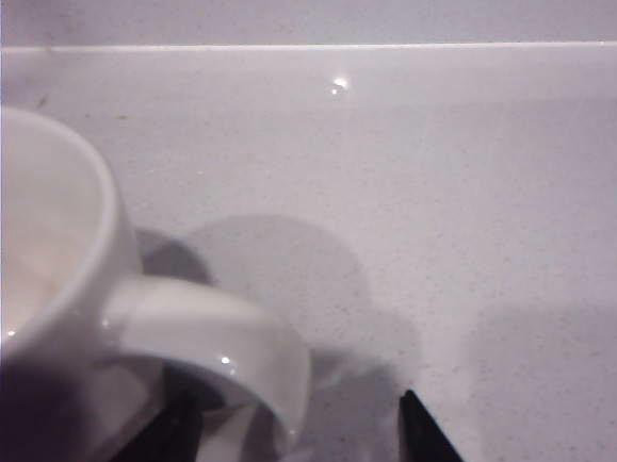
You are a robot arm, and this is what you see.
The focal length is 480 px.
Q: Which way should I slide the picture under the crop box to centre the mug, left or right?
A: right
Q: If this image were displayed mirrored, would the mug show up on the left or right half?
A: right
